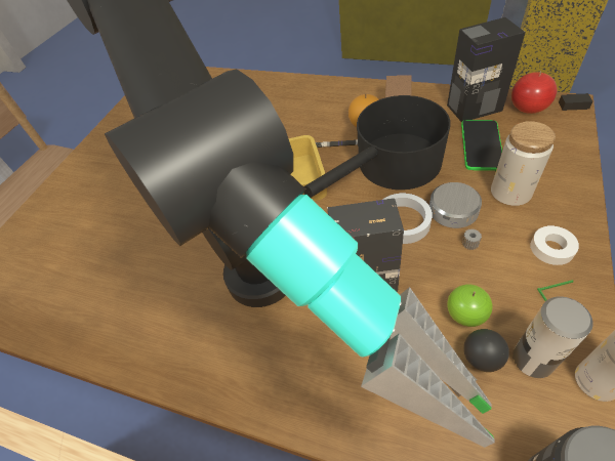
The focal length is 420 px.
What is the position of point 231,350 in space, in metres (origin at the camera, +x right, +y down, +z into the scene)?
(-0.117, 0.185, 0.647)

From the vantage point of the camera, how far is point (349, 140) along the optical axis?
0.90m

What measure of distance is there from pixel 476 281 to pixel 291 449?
0.37m

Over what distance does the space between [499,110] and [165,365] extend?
2.717 ft

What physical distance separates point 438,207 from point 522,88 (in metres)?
0.35

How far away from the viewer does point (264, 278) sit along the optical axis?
67.0 centimetres

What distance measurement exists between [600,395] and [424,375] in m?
0.39

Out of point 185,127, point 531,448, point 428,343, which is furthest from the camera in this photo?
point 531,448

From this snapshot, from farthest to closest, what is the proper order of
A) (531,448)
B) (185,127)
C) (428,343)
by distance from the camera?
(531,448)
(428,343)
(185,127)

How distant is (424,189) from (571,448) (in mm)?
497

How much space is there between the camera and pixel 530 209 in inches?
29.49

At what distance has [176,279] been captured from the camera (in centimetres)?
74.3

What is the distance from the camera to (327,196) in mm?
825

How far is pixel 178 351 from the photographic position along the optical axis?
0.66 meters

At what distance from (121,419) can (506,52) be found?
146.3 cm

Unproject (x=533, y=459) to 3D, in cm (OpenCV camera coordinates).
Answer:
(25.7, 26.0, 48.3)

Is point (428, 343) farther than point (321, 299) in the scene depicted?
Yes

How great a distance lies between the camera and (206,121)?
0.880 feet

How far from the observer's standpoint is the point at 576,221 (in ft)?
2.37

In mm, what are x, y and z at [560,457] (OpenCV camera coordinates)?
(244, 219, 410)

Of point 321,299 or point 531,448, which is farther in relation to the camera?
point 531,448

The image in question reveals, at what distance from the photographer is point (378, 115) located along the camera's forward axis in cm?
86.4
